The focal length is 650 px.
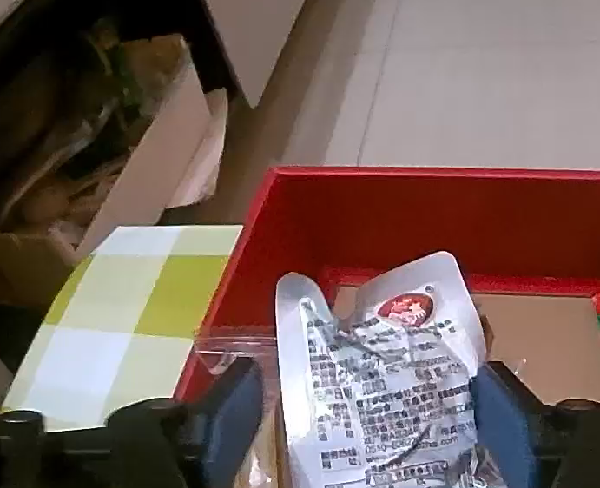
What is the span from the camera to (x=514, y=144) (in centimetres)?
72.3

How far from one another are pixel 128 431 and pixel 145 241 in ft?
0.960

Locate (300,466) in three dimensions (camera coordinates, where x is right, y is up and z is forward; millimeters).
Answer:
(-1, -50, 140)

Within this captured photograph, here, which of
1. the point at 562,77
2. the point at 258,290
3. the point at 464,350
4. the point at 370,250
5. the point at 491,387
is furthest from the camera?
the point at 562,77

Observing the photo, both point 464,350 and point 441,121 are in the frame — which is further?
point 441,121

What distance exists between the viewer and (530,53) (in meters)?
0.823

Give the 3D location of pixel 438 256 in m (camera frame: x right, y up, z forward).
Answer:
(0.036, -0.003, 0.168)

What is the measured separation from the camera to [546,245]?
264mm

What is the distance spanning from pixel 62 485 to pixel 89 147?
20.01 inches

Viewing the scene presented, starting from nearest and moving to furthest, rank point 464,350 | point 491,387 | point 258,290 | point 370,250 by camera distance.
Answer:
point 491,387
point 464,350
point 258,290
point 370,250

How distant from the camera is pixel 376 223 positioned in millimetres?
285

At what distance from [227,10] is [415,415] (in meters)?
0.589

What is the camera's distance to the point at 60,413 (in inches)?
12.31

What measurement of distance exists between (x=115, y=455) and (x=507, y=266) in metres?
0.226

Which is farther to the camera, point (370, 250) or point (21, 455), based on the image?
point (370, 250)

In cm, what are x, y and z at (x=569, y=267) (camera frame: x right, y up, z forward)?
(11.8, -1.1, 27.0)

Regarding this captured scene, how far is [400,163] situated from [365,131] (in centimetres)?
7.7

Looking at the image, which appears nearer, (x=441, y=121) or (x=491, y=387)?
(x=491, y=387)

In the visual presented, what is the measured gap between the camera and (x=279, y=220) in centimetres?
28.0

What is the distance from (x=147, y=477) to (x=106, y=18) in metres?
0.598

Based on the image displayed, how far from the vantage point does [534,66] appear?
804mm

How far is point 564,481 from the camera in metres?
0.076

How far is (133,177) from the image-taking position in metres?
0.541
